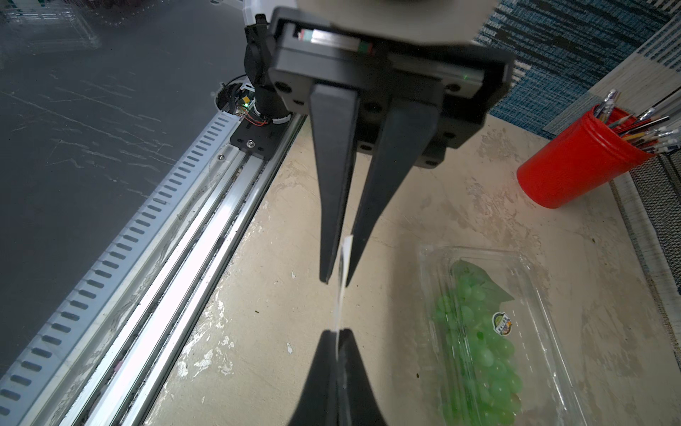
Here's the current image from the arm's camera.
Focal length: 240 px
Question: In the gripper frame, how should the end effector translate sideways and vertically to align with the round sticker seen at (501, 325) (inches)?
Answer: 6.9 inches right, 5.1 inches down

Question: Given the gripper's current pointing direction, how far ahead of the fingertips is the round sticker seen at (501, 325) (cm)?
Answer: About 11.8 centimeters

